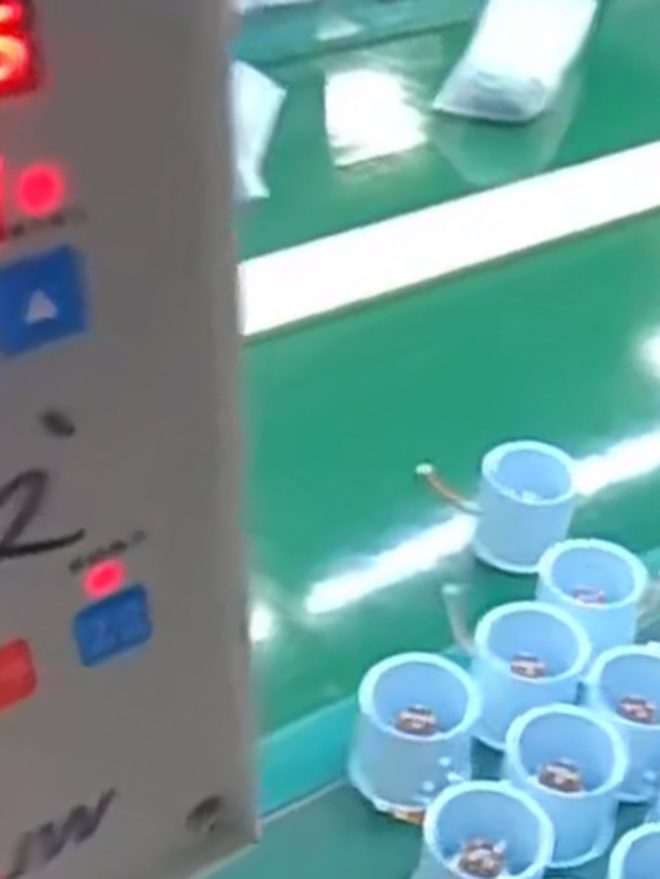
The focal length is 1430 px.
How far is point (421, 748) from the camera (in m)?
0.624
